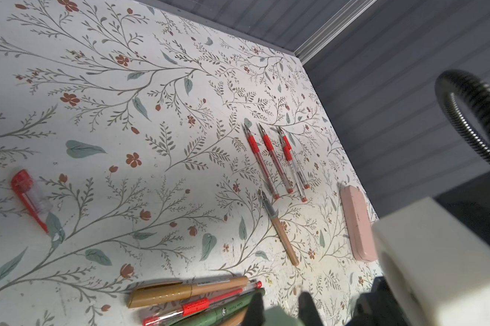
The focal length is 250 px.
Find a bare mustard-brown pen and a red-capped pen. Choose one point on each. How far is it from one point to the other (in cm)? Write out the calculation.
Bare mustard-brown pen: at (157, 294), depth ≈ 23.0 cm
Red-capped pen: at (196, 306), depth ≈ 25.2 cm
Offset across the image ≈ 3.7 cm
Depth offset = 25.2 − 23.0 = 2.2 cm
Total distance = √(offset across the image² + depth offset²) = √(3.7² + 2.2²) = 4.3 cm
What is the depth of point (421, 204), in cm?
7.5
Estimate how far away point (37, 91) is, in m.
0.24
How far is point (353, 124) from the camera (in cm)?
79.9
